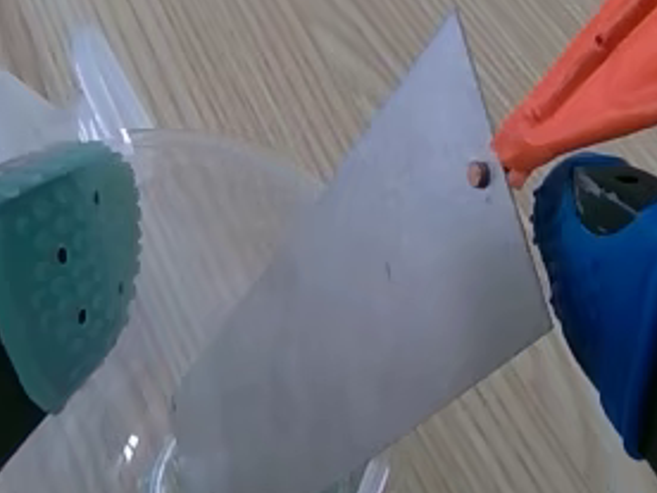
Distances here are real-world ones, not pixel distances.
- d(pixel 67,46, pixel 586,410): 19 centimetres
- real distance the plate at 365,337 to pixel 603,198: 4 centimetres
- deeper object, pixel 203,256 vs the plate at 365,337: Pixel 203,256
- camera-to-pixel 320,337 distance: 15 centimetres
- pixel 146,389 / pixel 462,482 distance: 8 centimetres
- nearest pick (pixel 603,198, pixel 586,410): Pixel 603,198
- farther of pixel 146,389 and pixel 67,46: Pixel 67,46
